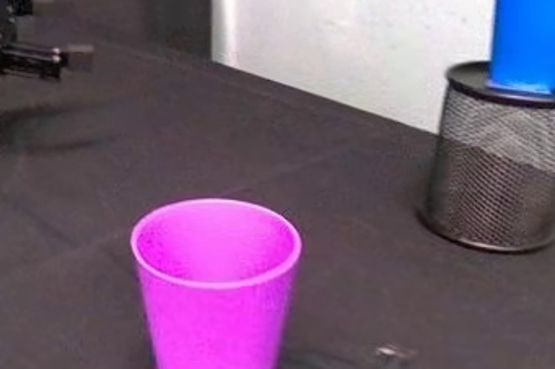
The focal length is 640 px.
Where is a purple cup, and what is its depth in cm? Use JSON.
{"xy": [217, 304], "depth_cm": 21.7}
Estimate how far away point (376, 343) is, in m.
0.316
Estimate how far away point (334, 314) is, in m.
0.337
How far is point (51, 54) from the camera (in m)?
0.454
